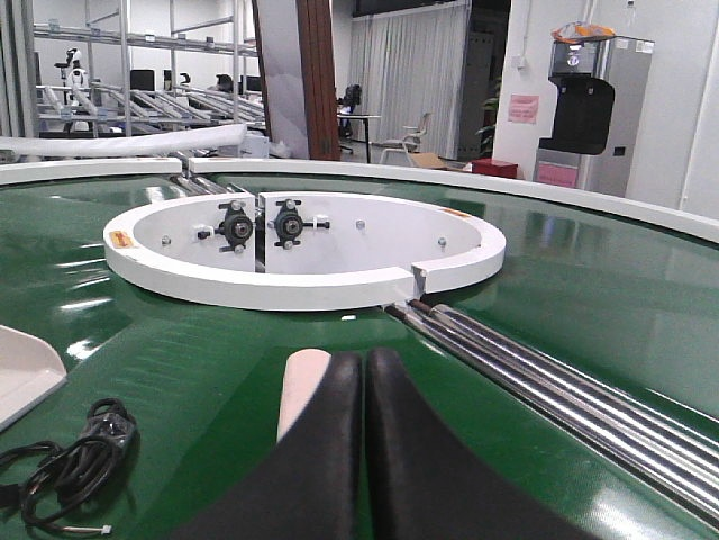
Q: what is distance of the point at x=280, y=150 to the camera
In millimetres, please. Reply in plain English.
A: The range from the camera to the point at x=280, y=150 is 2320 millimetres.
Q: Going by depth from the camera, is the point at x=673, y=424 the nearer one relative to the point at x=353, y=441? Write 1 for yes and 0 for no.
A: 0
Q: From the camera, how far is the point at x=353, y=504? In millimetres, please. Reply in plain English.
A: Looking through the camera, the point at x=353, y=504 is about 70 millimetres away.
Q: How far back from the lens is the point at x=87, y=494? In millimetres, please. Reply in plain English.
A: The scene depth at the point at x=87, y=494 is 349 millimetres.
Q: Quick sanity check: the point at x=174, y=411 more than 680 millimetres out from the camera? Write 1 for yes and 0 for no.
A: 0
